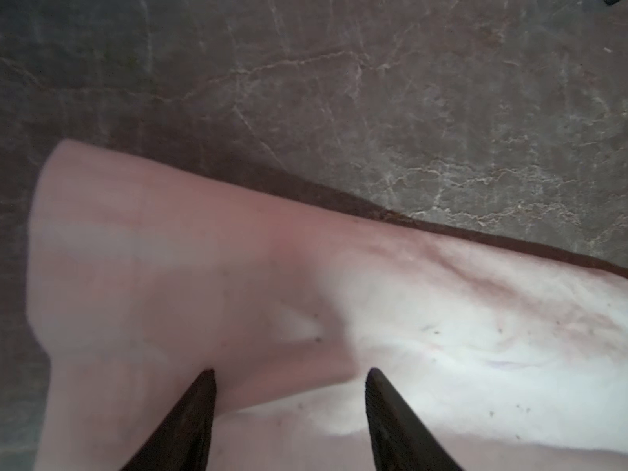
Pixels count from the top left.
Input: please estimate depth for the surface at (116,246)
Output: About 8.2 cm
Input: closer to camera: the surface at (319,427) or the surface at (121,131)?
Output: The surface at (121,131)
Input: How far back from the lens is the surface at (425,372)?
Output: About 12.3 cm
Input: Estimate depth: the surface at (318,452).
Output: About 10.7 cm
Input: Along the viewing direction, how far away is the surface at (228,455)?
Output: About 9.5 cm
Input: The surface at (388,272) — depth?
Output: About 11.5 cm
